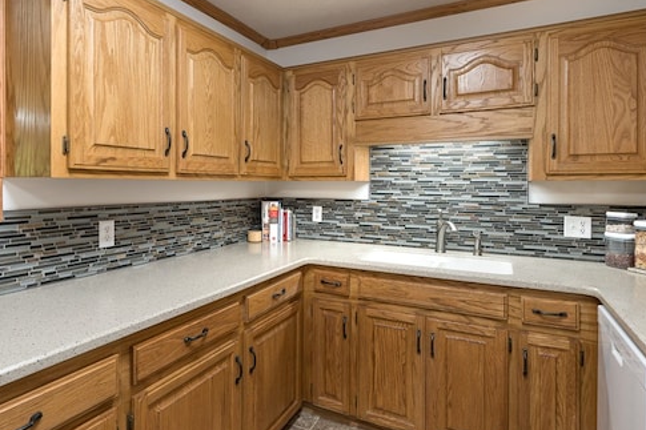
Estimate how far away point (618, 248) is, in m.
1.91
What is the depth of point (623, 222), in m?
1.92
